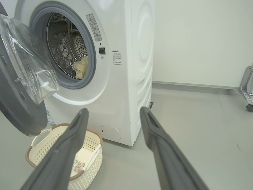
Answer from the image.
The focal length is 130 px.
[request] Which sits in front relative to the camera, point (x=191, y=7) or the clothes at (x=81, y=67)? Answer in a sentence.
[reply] Out of point (x=191, y=7) and the clothes at (x=81, y=67), closest to the camera is the clothes at (x=81, y=67).
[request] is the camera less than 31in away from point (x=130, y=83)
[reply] yes
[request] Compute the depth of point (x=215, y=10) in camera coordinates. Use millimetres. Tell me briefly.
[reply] Point (x=215, y=10) has a depth from the camera of 765mm.
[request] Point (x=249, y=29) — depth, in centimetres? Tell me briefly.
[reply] The distance between the lens and point (x=249, y=29) is 76.8cm.
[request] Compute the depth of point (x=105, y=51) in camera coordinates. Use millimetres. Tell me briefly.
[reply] Looking through the camera, point (x=105, y=51) is about 415mm away.
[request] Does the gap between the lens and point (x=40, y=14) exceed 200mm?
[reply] yes
